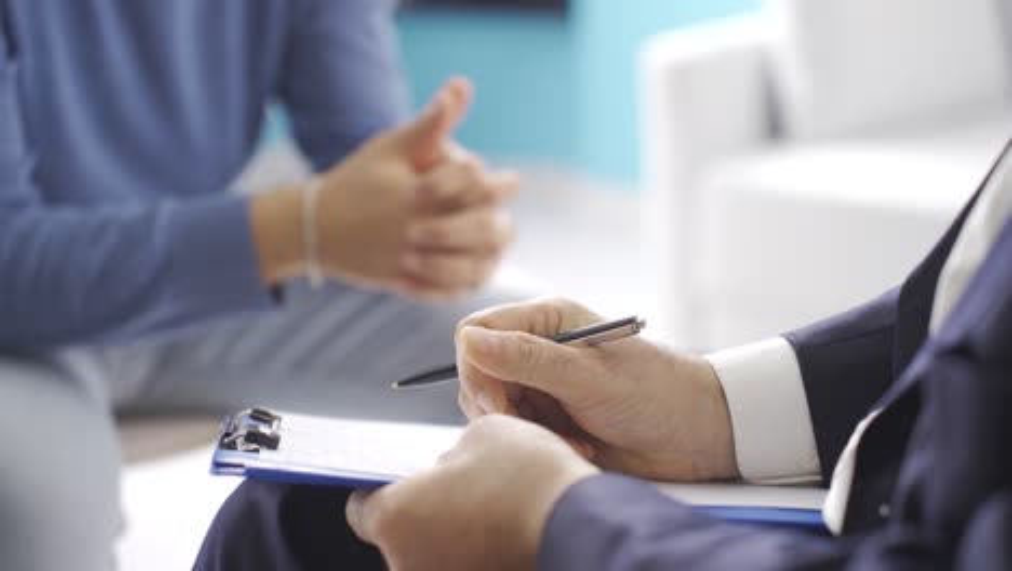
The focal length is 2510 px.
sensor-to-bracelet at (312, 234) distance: 1.74 m
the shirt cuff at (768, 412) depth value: 1.29 m
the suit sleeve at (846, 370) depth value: 1.29 m
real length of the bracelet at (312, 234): 0.08 m
